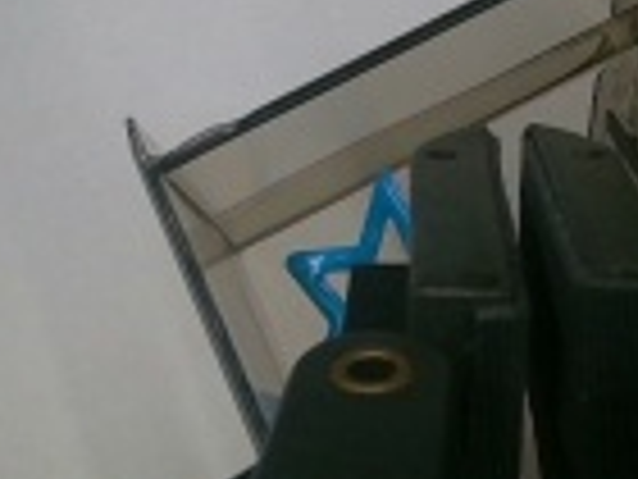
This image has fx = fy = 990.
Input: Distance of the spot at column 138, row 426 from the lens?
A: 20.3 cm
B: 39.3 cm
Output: A
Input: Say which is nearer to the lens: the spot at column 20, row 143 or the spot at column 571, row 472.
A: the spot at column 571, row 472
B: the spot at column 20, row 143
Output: A
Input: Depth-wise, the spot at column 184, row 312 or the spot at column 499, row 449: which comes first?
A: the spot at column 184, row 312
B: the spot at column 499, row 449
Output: B
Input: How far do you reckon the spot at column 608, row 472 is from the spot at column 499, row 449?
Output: 0.9 cm
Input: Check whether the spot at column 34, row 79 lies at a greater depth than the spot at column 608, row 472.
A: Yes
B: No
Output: A
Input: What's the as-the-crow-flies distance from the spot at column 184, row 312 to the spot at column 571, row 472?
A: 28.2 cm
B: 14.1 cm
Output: B
